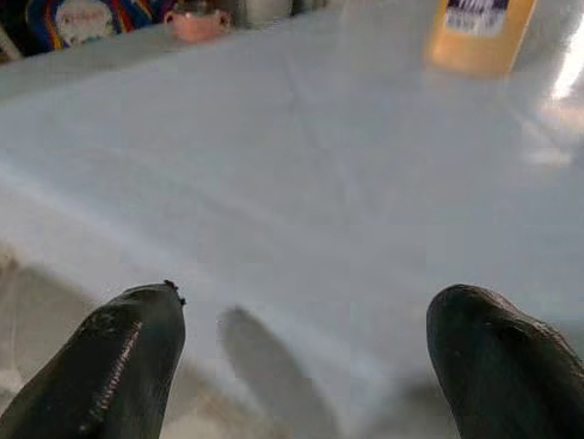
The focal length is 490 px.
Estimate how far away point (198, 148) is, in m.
0.184
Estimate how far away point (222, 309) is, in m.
0.129
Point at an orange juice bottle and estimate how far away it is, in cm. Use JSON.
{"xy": [479, 30], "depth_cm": 26.5}
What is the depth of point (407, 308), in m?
0.126
